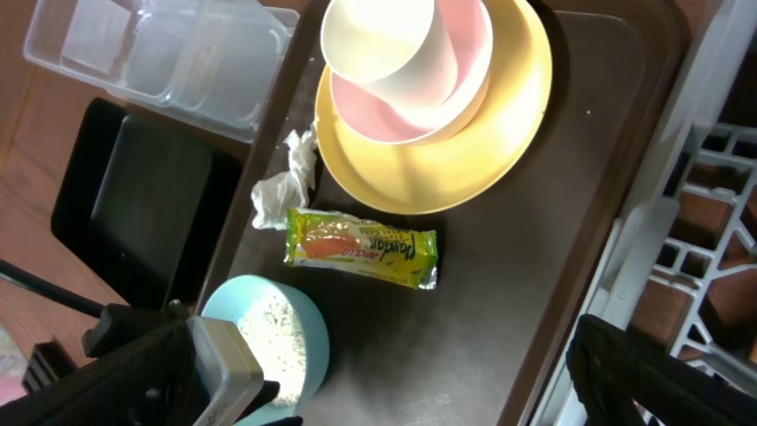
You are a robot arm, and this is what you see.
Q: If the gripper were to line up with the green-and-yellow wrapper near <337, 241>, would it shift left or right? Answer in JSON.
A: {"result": "left"}
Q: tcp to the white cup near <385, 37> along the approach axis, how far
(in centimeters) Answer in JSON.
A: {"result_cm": 18.2}
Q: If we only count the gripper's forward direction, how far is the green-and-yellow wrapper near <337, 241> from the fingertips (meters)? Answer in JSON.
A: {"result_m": 0.202}
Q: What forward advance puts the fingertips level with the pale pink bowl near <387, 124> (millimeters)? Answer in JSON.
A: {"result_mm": 222}
